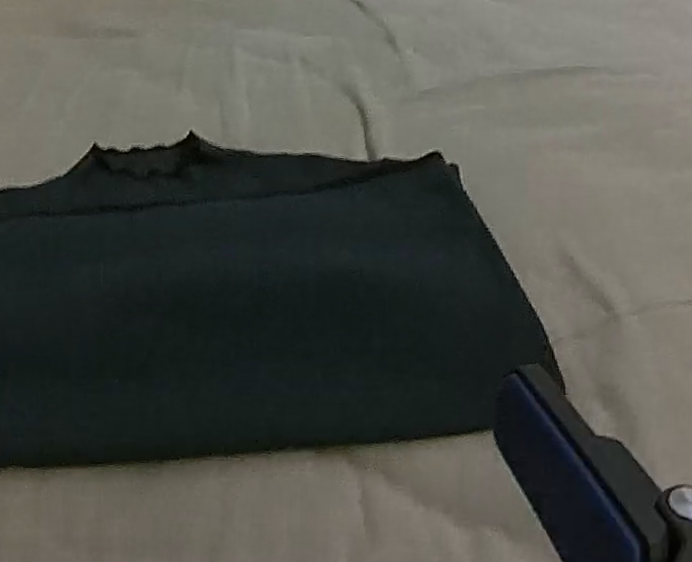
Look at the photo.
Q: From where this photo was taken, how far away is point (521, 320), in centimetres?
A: 36.3
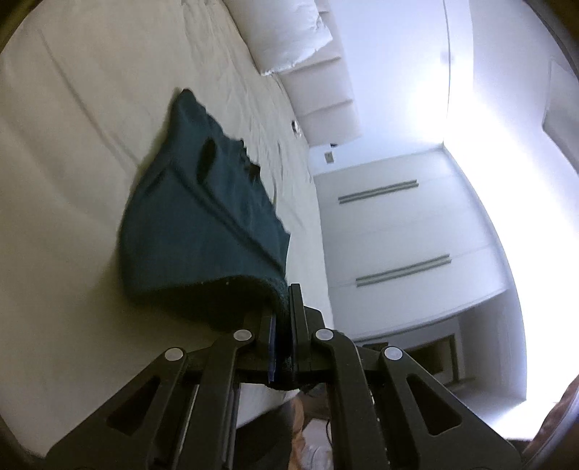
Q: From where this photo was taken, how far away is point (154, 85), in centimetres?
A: 22.9
